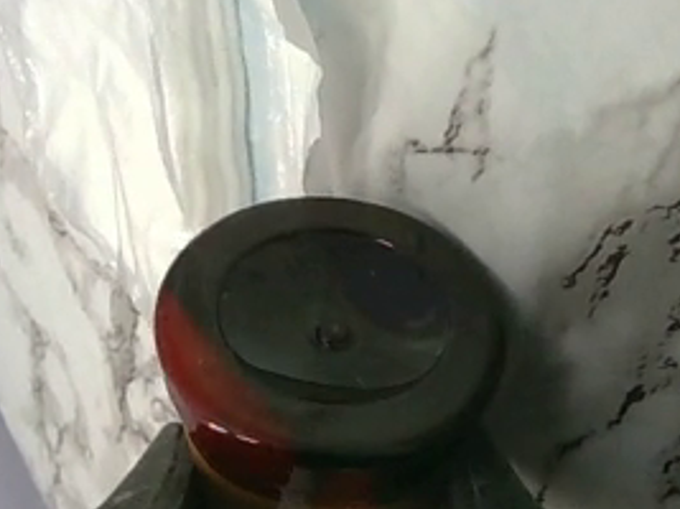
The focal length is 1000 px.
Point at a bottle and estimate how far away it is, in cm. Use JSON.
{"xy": [329, 329], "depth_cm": 12.4}
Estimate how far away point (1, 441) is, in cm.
56.9
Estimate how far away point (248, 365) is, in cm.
11.9
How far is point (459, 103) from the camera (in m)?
0.128
